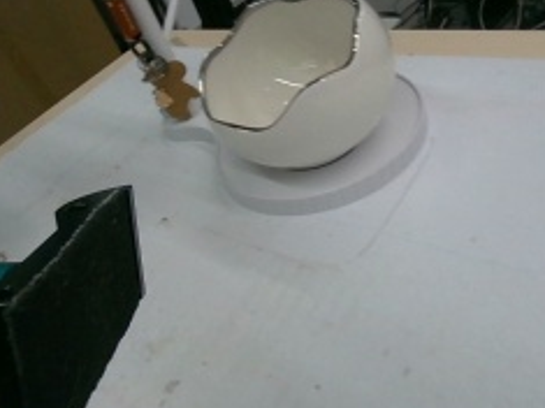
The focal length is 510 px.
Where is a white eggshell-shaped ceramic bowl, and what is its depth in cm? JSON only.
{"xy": [298, 73], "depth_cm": 39.4}
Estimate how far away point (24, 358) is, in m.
0.06
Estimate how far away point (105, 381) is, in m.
0.29
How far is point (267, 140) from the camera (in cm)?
31.0
